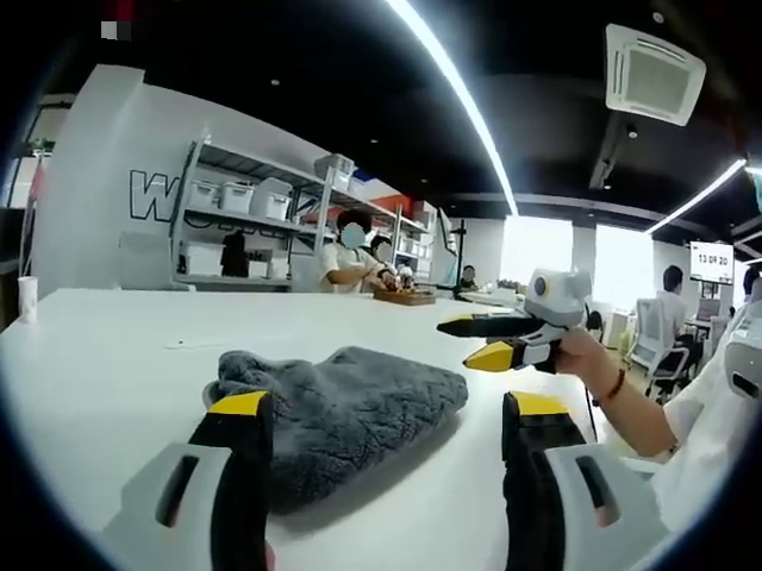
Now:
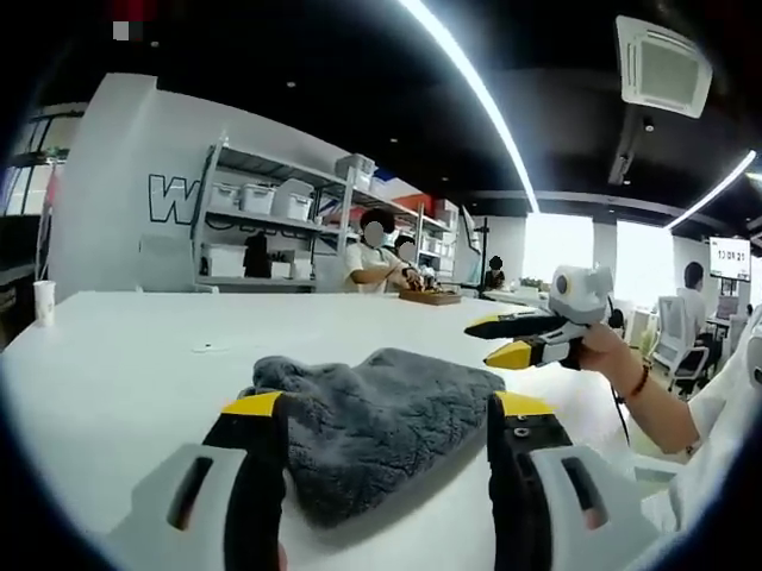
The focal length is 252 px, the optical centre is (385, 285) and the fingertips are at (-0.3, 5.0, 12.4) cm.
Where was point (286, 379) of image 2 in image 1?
[248, 372]
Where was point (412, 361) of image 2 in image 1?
[373, 359]
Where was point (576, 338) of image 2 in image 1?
[555, 340]
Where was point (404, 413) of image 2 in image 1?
[356, 408]
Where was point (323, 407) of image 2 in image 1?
[280, 400]
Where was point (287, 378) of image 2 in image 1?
[248, 372]
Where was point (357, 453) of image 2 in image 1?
[308, 444]
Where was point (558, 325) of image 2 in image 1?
[536, 327]
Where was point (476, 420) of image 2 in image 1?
[432, 417]
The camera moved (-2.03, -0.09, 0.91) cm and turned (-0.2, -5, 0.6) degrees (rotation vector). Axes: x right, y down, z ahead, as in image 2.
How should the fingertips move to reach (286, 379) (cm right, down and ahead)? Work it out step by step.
Same point in image 1: (248, 372)
Lens distortion: too large to triangulate
Depth ≈ 19.4 cm
Right of the camera ≈ -8.5 cm
Down from the camera ≈ 8.1 cm
Offset = (right, down, depth) - fingertips = (-8.5, 8.1, 19.4) - (-0.3, 5.0, 12.4) = (-8.2, 3.1, 7.0) cm
Between the fingers? no
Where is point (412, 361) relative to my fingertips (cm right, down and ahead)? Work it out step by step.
Same point in image 1: (373, 359)
Lens distortion: too large to triangulate
Depth ≈ 31.6 cm
Right of the camera ≈ 3.5 cm
Down from the camera ≈ 9.8 cm
Offset = (right, down, depth) - fingertips = (3.5, 9.8, 31.6) - (-0.3, 5.0, 12.4) = (3.8, 4.8, 19.2) cm
Between the fingers? no
